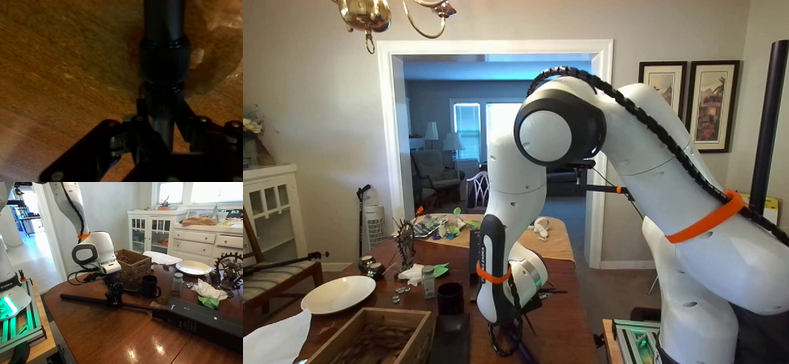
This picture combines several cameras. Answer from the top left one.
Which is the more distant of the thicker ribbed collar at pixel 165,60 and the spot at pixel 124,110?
The spot at pixel 124,110.
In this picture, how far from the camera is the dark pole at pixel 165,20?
0.110 meters.
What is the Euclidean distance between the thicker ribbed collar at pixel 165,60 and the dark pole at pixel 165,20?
0.025 meters.
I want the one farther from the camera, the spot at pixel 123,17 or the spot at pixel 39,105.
The spot at pixel 39,105.
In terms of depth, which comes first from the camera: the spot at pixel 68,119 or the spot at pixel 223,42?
The spot at pixel 223,42.
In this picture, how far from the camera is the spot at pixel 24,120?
0.232 meters.
